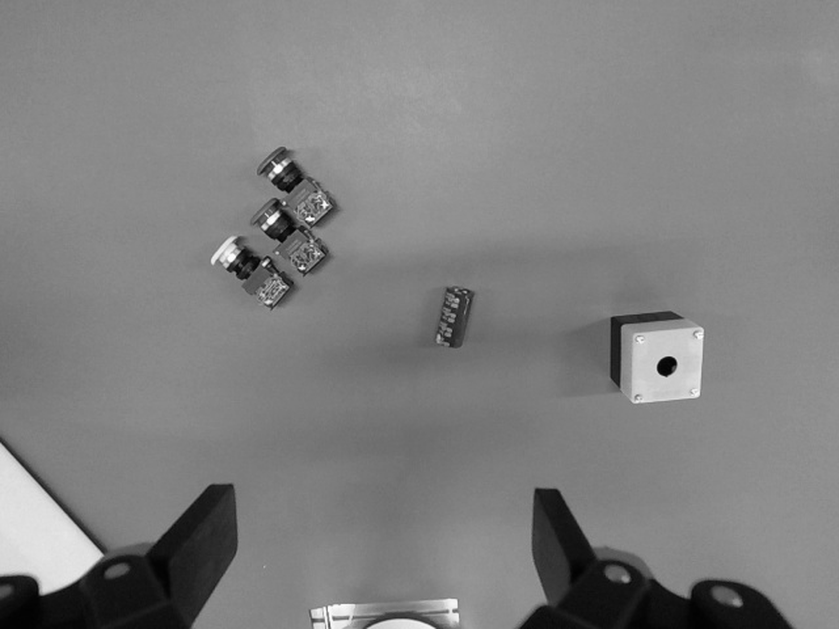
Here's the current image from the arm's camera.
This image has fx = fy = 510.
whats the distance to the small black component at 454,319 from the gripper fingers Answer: Approximately 38.0 cm.
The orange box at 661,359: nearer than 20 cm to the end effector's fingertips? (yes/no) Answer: No.
